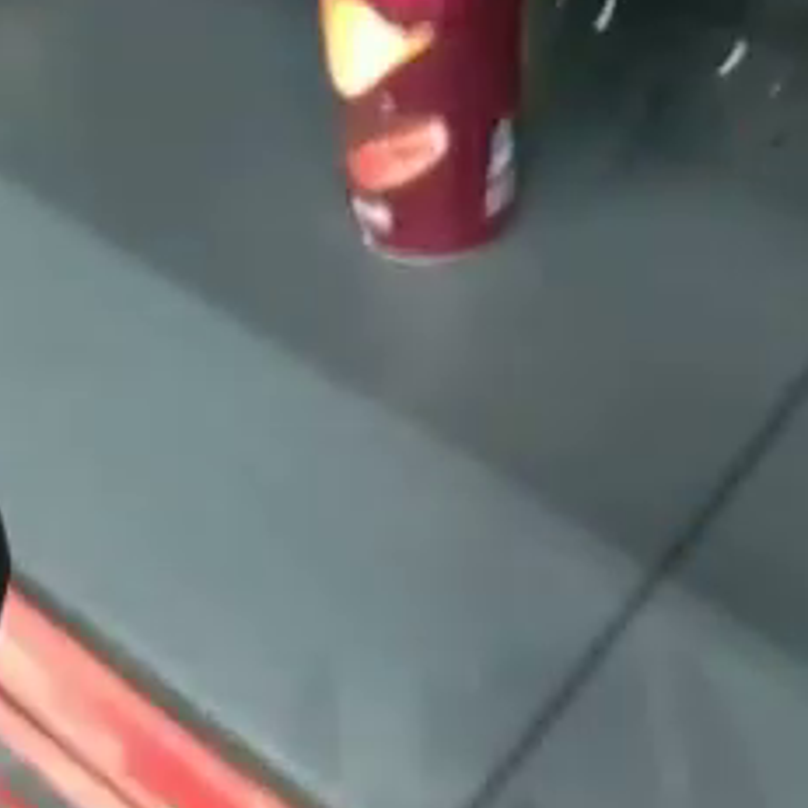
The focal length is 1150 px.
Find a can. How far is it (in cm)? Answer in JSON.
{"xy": [417, 5], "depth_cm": 32.2}
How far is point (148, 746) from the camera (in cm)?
35.3
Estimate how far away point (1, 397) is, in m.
0.409
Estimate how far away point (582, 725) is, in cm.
32.9
